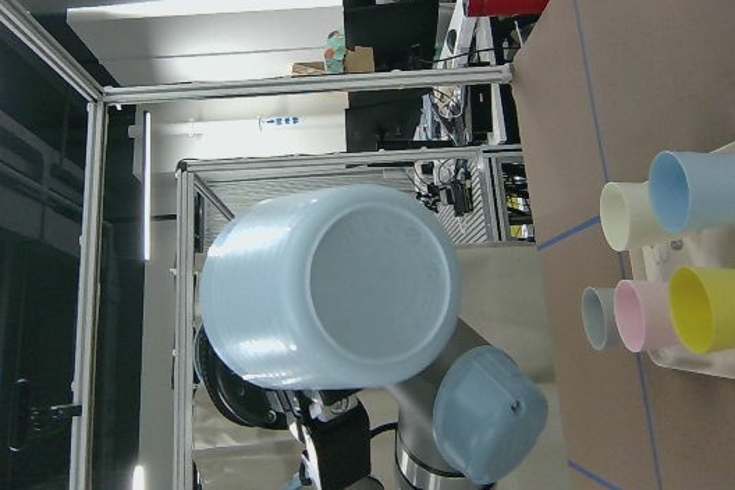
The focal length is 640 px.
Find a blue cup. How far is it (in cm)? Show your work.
Position in the image: (699, 191)
Endpoints: (709, 153), (709, 226)
Apparent span = 226 - 153 = 73 px
True span ~ 6.5 cm
Depth = focal length * true span / apparent span = 640 * 6.5 / 73 = 57.0 cm
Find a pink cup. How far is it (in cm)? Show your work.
Position in the image: (641, 299)
Endpoints: (637, 281), (650, 348)
Apparent span = sqrt((650 - 637)**2 + (348 - 281)**2) = 68 px
True span ~ 6.8 cm
Depth = focal length * true span / apparent span = 640 * 6.8 / 68 = 64.0 cm
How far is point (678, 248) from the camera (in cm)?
74.3
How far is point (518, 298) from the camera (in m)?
1.819
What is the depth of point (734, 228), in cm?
63.0
